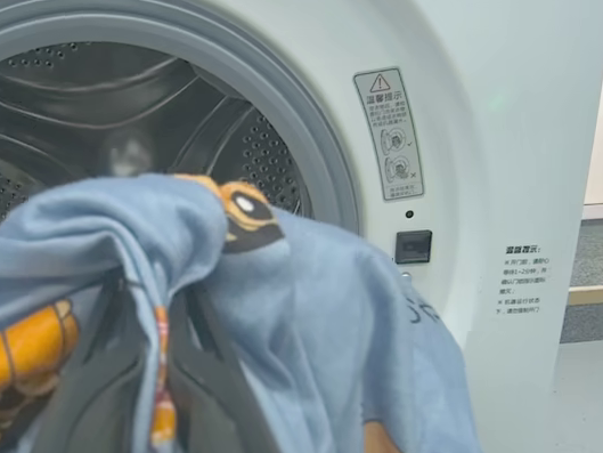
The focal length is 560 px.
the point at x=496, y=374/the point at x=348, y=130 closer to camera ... The point at x=348, y=130
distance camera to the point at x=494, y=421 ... 16.5 inches
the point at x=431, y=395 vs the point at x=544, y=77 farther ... The point at x=544, y=77
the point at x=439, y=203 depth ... 14.8 inches
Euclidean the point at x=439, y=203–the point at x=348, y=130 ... 3.0 inches
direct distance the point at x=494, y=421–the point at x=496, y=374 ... 1.5 inches
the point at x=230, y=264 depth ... 4.1 inches
